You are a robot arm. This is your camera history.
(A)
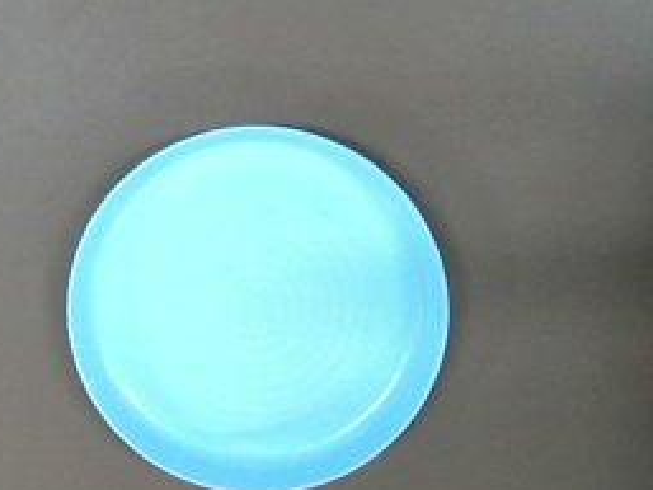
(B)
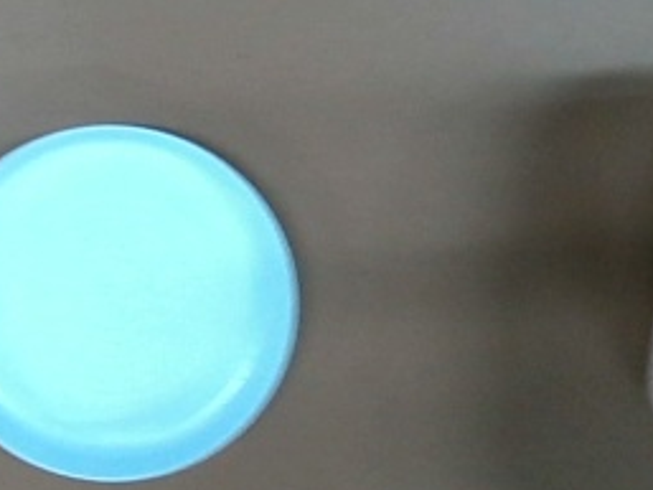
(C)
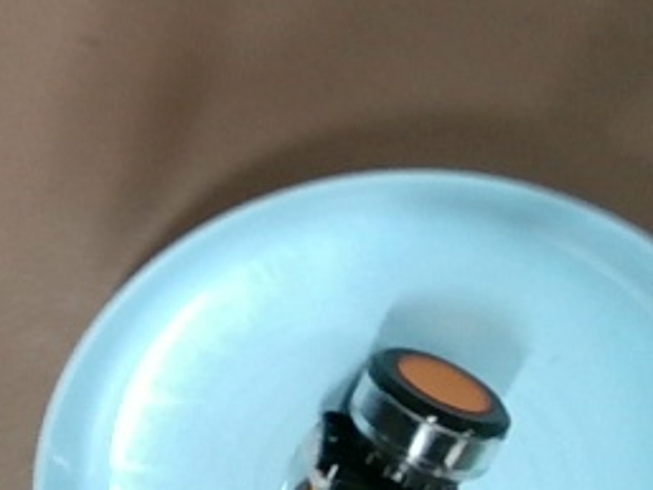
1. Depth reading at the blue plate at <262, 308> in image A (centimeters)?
The blue plate at <262, 308> in image A is at a depth of 49.3 cm.
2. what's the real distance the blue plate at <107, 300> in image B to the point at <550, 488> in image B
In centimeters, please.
In the real scene, the blue plate at <107, 300> in image B and the point at <550, 488> in image B are separated by 26.8 cm, point to point.
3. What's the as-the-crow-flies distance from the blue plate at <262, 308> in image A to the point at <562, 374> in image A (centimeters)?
The straight-line distance between the blue plate at <262, 308> in image A and the point at <562, 374> in image A is 15.3 cm.
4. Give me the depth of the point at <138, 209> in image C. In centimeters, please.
The point at <138, 209> in image C sits 24.0 cm from the camera.
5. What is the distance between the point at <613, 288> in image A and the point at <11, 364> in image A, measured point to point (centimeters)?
Measured point to point, the point at <613, 288> in image A and the point at <11, 364> in image A are 30.5 cm apart.
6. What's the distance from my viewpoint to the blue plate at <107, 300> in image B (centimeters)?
Measured from the camera, the blue plate at <107, 300> in image B is 50.0 cm away.
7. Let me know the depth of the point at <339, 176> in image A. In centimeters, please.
The point at <339, 176> in image A is at a depth of 47.8 cm.
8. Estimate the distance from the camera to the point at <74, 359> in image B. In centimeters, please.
The distance between the lens and the point at <74, 359> in image B is 50.3 cm.
